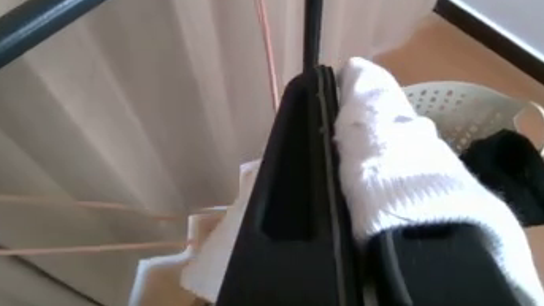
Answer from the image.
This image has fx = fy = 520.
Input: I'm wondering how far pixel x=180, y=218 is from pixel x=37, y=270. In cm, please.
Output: 46.5 cm.
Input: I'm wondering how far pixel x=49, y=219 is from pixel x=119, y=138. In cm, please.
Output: 18.1 cm.
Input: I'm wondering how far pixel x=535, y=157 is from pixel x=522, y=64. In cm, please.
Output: 65.5 cm.
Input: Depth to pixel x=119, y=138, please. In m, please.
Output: 0.926 m.
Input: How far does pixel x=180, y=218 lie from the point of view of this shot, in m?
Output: 1.378 m.
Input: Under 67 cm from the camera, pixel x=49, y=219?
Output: No.
